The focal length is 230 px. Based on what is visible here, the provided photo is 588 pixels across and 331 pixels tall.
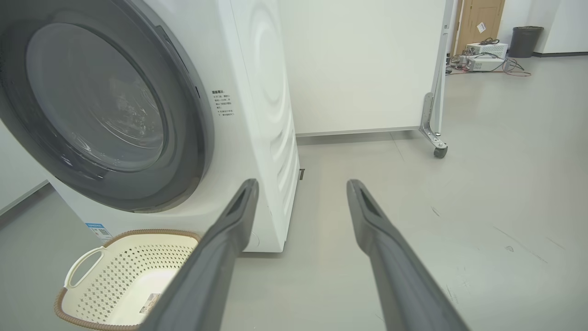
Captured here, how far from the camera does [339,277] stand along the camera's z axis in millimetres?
582

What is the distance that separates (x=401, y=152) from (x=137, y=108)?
1000mm

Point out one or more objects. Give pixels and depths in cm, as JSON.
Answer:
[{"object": "wooden door", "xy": [480, 19], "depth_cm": 202.7}, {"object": "dark waste bin", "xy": [526, 40], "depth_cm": 195.3}, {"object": "washing machine", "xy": [257, 115], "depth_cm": 46.8}, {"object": "white mobile partition panel", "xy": [367, 69], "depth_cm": 92.1}, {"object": "caster", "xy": [440, 151], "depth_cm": 93.7}, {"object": "smooth grey floor", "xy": [482, 193], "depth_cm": 76.0}]

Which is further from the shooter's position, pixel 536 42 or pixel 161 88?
pixel 536 42

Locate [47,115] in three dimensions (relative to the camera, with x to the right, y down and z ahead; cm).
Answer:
(-53.6, -14.9, 47.0)

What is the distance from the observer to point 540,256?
0.550 metres

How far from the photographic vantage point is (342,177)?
3.072 ft

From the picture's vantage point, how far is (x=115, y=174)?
0.512 metres

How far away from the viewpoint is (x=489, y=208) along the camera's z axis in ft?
2.304

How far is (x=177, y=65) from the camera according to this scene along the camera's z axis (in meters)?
0.346

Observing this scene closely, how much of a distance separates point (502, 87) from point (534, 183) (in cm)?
125.9

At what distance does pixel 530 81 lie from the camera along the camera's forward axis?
161.1 centimetres

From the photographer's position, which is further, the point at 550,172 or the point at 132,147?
the point at 550,172

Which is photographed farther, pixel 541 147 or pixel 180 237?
pixel 541 147

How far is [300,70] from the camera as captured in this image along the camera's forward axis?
94.6 centimetres

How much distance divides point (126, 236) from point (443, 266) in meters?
0.830

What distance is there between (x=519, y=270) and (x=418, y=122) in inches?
27.82

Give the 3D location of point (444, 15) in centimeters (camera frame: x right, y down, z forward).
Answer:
(54.1, -60.2, 78.8)
